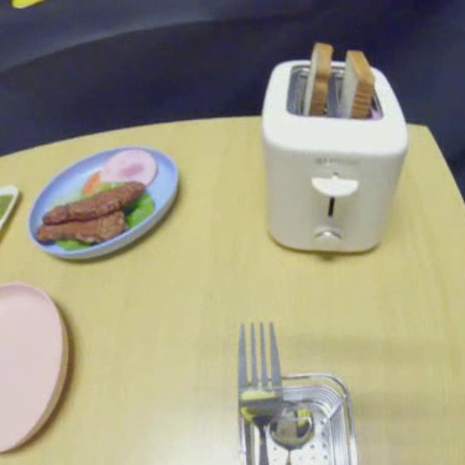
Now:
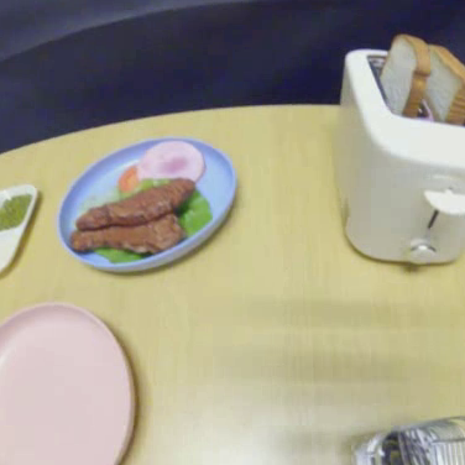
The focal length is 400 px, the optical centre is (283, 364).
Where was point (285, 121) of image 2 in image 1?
[237, 131]
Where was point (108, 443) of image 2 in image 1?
[41, 402]
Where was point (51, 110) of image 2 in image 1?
[40, 120]
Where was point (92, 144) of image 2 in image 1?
[69, 151]
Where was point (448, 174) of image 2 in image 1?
[333, 161]
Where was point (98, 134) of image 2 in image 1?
[76, 143]
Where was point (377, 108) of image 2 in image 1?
[277, 108]
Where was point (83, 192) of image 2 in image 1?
[53, 192]
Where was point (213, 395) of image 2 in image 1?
[133, 365]
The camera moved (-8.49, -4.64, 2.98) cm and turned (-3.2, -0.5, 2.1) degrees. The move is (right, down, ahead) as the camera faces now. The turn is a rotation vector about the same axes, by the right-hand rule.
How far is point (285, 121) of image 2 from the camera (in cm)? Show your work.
Match in image 1: (237, 131)
Lens distortion: too large to triangulate
Depth by eye ≈ 46.4 cm
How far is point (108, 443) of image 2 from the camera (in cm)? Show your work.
Match in image 1: (41, 402)
Lens distortion: too large to triangulate
Depth by eye ≈ 32.5 cm
